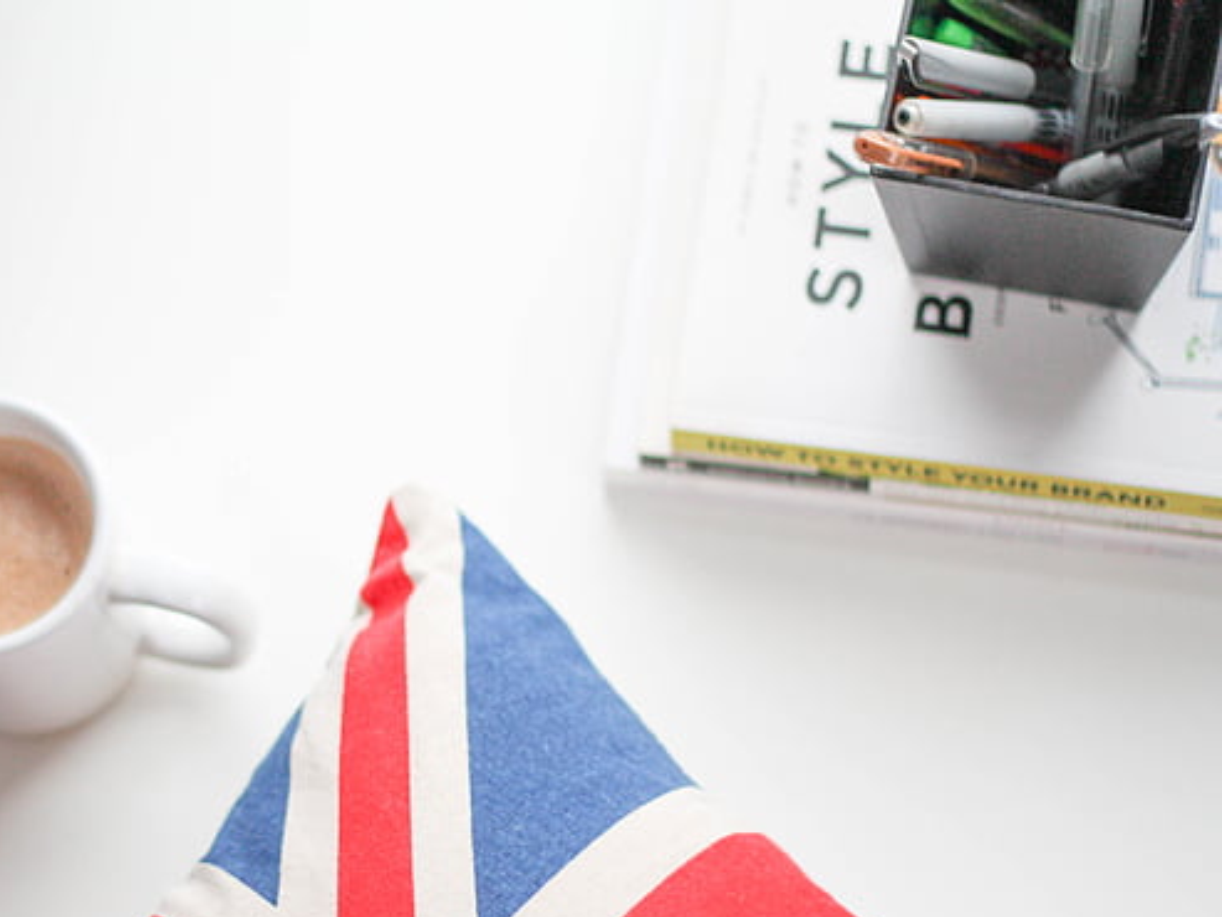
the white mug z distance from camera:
0.596 m
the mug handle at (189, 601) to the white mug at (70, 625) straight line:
0.032 m
